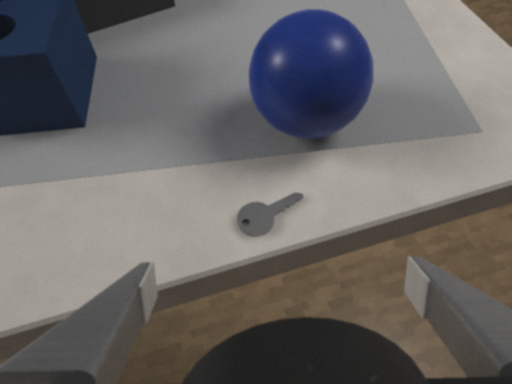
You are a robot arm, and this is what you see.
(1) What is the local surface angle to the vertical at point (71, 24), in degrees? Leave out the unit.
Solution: 0
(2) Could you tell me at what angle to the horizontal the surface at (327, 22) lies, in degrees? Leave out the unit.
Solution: 9
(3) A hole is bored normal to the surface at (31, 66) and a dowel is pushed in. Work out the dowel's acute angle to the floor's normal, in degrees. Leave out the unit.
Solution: 90
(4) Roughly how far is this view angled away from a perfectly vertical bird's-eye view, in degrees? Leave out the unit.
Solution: 34
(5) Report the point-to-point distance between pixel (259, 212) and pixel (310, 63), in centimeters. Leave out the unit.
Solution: 7.6
